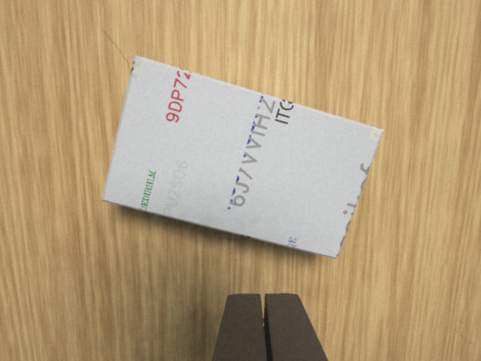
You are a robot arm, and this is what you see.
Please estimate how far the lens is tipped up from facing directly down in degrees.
15°
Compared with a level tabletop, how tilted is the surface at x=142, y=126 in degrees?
0°
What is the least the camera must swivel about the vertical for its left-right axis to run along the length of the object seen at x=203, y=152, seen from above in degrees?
16°
